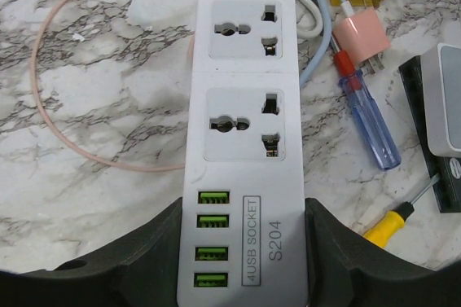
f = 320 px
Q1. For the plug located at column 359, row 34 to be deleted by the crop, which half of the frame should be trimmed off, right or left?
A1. right

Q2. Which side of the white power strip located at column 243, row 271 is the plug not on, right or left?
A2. left

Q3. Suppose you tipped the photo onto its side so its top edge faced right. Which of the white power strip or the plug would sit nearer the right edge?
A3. the plug

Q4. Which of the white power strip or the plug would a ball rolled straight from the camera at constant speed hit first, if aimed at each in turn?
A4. the white power strip

